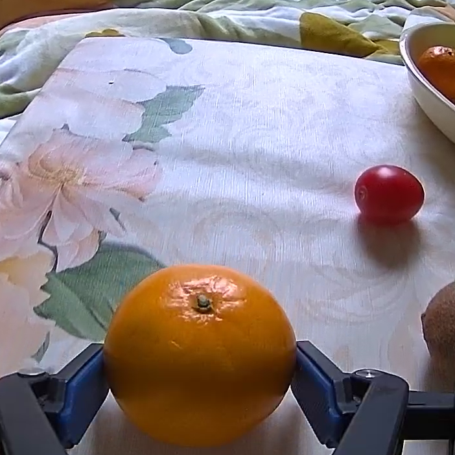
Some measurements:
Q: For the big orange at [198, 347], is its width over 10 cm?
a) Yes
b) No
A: b)
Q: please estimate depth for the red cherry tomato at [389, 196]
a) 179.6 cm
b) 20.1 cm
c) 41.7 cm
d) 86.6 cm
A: b)
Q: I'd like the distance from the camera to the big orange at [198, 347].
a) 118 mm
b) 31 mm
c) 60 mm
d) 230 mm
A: a)
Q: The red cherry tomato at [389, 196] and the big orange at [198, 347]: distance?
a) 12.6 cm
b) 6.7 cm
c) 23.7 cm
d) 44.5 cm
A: a)
